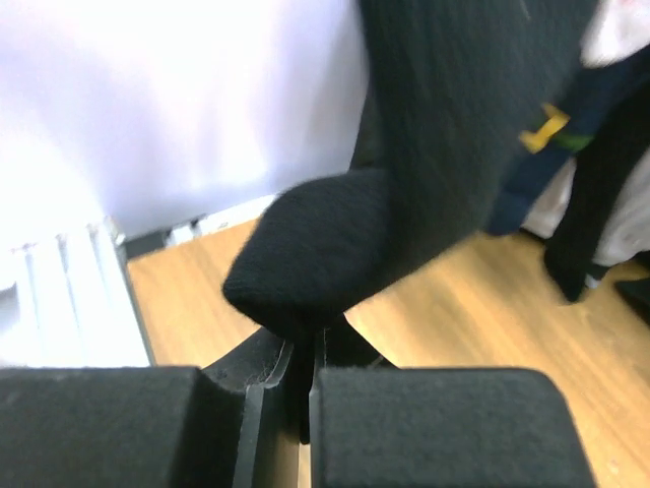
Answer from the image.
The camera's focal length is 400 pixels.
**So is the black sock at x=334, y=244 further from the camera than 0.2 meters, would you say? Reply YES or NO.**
NO

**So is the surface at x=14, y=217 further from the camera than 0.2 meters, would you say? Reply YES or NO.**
YES

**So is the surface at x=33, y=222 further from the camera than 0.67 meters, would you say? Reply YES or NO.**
NO

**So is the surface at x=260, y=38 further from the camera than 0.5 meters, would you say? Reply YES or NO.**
NO

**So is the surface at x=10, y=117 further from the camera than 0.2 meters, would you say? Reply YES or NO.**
YES

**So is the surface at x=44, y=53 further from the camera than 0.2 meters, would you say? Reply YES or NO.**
YES

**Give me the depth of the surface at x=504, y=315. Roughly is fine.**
0.39 meters

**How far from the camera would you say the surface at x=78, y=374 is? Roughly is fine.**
0.03 meters

